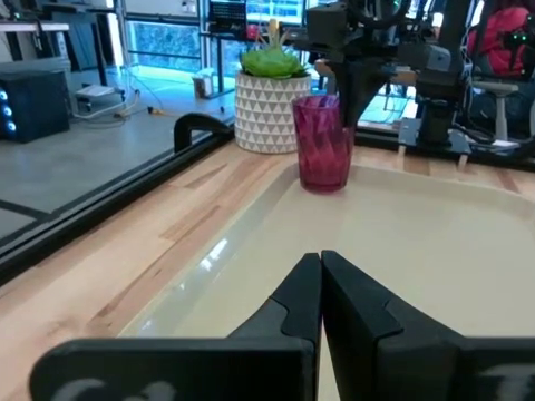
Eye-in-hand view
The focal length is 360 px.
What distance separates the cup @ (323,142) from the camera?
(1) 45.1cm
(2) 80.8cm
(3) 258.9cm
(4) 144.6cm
1
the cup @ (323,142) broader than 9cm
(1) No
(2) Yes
1
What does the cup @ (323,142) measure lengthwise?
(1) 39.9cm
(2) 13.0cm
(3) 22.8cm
2
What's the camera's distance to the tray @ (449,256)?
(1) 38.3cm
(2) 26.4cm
1
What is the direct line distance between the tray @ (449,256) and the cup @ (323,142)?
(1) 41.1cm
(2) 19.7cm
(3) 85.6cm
2
